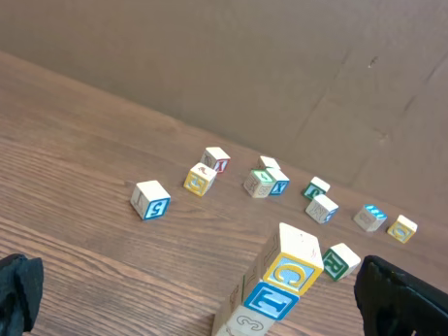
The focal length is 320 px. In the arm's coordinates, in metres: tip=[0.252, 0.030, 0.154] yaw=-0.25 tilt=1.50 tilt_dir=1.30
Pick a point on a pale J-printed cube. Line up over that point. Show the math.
Pale J-printed cube: at (150, 199)
Spot straight below the gripper: below the picture
Error right in the picture ≈ 0.007 m
Error up in the picture ≈ 0.206 m
Picture right, in the arm's axes = (cos(yaw), sin(yaw)) = (cos(-0.25), sin(-0.25)) = (0.969, -0.247)
Picture up, in the arm's axes = (-sin(yaw), cos(yaw)) = (0.247, 0.969)
Move = error right × picture right + error up × picture up = 0.007 × (0.969, -0.247) + 0.206 × (0.247, 0.969) = (0.058, 0.198) m
New position = tip + move = (0.252, 0.030) + (0.058, 0.198) = (0.310, 0.228) m
Length of the move = √(0.058² + 0.198²) = 0.206 m
Already lined up (within 0.02 m)? 0.206 ≥ 0.02, so no
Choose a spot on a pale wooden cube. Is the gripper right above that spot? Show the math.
Pale wooden cube: at (323, 208)
Spot straight below the gripper: below the picture
Error right in the picture ≈ 0.267 m
Error up in the picture ≈ 0.309 m
Picture right, in the arm's axes = (cos(yaw), sin(yaw)) = (cos(-0.25), sin(-0.25)) = (0.969, -0.247)
Picture up, in the arm's axes = (-sin(yaw), cos(yaw)) = (0.247, 0.969)
Move = error right × picture right + error up × picture up = 0.267 × (0.969, -0.247) + 0.309 × (0.247, 0.969) = (0.335, 0.233) m
New position = tip + move = (0.252, 0.030) + (0.335, 0.233) = (0.587, 0.263) m
Length of the move = √(0.335² + 0.233²) = 0.408 m
Lined up (within 0.02 m)? 0.408 ≥ 0.02, so no
